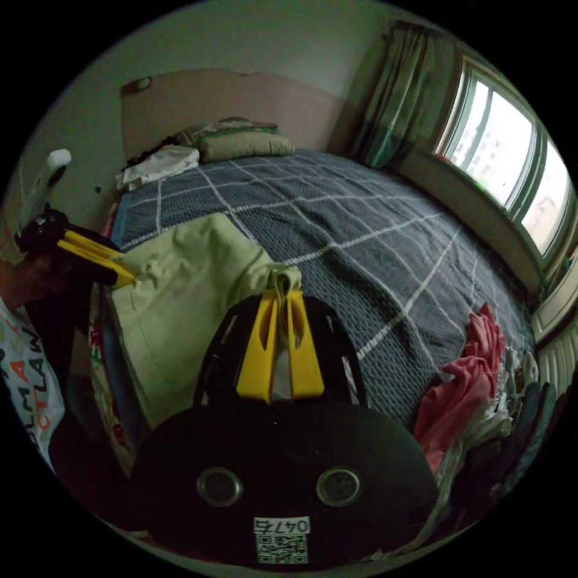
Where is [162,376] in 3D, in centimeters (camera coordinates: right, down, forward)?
(-17.6, 11.4, 17.7)

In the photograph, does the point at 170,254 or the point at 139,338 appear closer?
the point at 139,338

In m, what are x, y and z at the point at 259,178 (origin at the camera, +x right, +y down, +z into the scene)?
(-0.134, -0.494, 0.634)

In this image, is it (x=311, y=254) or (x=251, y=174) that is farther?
(x=251, y=174)

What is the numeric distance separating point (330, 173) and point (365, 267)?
80.9cm

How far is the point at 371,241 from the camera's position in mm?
491

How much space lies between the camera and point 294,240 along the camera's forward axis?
41.7cm

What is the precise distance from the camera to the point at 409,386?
258 millimetres

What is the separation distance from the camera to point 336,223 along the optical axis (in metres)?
0.500

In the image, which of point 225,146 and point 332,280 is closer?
point 332,280

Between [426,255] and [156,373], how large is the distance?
0.866 m

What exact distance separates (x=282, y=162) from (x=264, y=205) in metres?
0.622

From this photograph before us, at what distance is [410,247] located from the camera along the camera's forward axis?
1.780ft

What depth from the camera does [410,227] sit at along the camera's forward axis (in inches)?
25.72

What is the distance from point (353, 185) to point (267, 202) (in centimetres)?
62.1

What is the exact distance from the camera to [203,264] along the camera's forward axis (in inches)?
11.28

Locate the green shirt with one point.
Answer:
(180,301)

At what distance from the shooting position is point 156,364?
0.181m
